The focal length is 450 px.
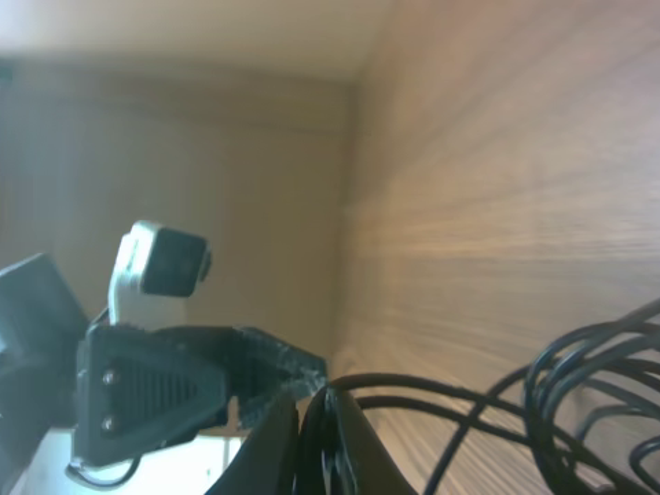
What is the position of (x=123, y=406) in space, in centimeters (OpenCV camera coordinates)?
(-9.2, 7.1, 19.5)

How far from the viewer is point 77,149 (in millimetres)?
912

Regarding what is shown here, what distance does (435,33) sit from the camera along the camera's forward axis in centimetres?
52.7

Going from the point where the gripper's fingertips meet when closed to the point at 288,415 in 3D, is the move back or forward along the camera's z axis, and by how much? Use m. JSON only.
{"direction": "back", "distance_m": 0.018}

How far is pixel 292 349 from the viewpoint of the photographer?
10.53 inches

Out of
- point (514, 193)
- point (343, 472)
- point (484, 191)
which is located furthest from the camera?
point (484, 191)

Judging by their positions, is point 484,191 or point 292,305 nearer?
point 484,191

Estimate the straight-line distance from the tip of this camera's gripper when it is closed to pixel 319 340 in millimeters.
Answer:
891

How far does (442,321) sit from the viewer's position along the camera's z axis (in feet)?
1.528

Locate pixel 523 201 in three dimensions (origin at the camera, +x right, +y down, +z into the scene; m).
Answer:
(0.147, -0.035, 0.345)

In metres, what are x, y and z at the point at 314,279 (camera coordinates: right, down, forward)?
(-0.035, 0.070, 0.967)

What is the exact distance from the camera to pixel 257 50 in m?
0.846

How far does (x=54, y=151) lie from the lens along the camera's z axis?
0.906 meters

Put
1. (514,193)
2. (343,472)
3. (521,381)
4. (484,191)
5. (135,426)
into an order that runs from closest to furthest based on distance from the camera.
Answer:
(343,472) < (135,426) < (521,381) < (514,193) < (484,191)

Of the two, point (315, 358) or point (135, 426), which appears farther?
point (315, 358)

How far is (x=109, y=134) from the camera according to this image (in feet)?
3.014

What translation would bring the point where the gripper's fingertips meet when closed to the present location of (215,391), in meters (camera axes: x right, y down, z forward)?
(-0.047, 0.028, 0.097)

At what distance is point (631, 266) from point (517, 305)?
0.106 meters

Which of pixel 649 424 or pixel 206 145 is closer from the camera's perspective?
pixel 649 424

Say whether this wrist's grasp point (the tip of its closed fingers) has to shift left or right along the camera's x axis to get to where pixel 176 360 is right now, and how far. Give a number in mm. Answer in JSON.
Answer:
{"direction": "left", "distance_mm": 65}

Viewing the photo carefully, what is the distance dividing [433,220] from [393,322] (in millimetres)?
172

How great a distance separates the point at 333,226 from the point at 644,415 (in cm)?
76.8

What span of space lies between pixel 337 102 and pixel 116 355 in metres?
0.863

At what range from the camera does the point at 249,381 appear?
271 millimetres

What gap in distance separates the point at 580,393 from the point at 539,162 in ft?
0.527

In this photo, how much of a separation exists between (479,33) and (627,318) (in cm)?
30.4

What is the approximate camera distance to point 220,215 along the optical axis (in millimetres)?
945
